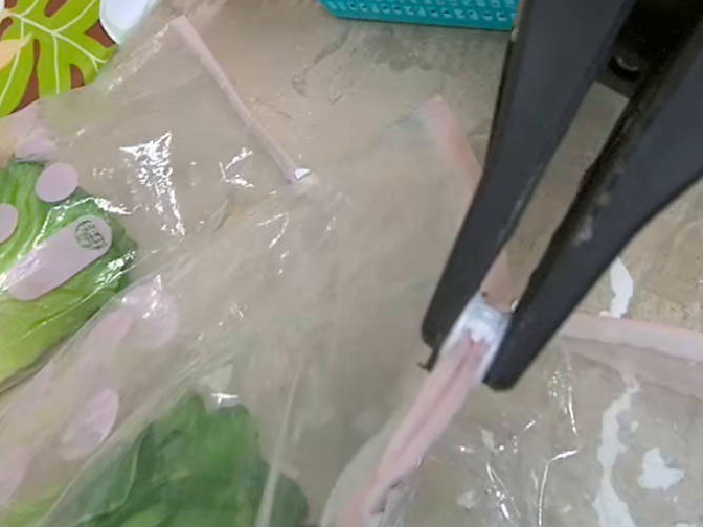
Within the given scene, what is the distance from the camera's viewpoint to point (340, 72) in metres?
0.520

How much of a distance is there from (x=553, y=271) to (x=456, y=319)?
1.9 centimetres

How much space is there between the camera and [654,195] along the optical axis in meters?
0.112

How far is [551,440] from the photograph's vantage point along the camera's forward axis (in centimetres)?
31.9

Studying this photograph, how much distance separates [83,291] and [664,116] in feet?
1.293

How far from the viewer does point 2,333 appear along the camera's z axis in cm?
42.0

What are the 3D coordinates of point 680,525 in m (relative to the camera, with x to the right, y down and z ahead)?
(0.125, 0.091, 0.285)

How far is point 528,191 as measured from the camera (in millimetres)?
119

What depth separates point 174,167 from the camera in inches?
17.29

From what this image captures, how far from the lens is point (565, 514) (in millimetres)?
302

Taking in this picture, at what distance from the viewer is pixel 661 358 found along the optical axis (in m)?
0.320

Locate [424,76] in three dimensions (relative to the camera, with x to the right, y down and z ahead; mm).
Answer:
(51, -124, 482)

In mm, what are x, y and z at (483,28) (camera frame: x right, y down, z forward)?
(92, -154, 476)

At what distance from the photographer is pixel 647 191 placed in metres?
0.112
